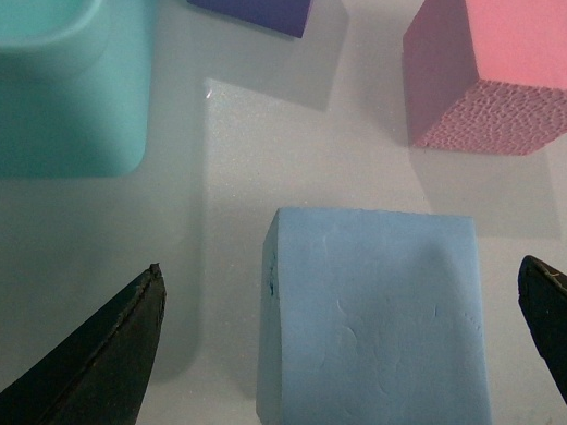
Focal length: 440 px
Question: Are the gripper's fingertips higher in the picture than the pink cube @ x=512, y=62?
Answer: no

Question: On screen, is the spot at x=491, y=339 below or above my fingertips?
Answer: below

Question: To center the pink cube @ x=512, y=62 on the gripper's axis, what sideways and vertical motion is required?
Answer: right 7.1 cm, up 2.5 cm

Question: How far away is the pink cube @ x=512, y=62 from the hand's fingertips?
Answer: 10.7 cm

